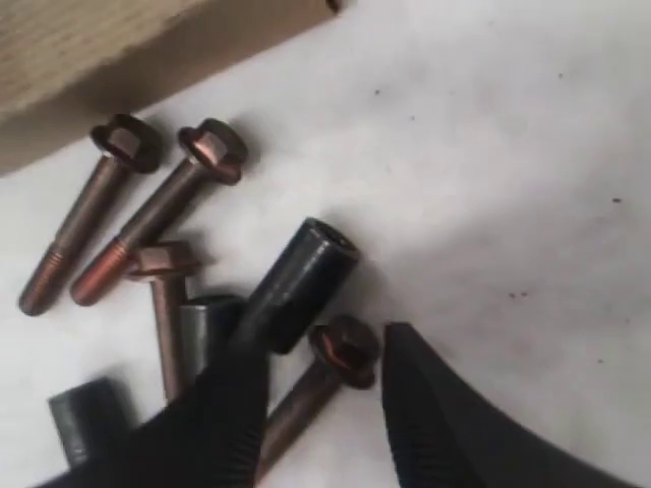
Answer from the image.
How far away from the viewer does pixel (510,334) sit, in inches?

about 5.0 inches

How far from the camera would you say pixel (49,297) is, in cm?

about 16.4 centimetres

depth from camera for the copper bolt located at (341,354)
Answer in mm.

about 126 millimetres

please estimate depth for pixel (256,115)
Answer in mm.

about 147 millimetres

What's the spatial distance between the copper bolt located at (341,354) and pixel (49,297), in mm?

about 101 millimetres

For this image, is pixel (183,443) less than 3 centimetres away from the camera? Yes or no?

no

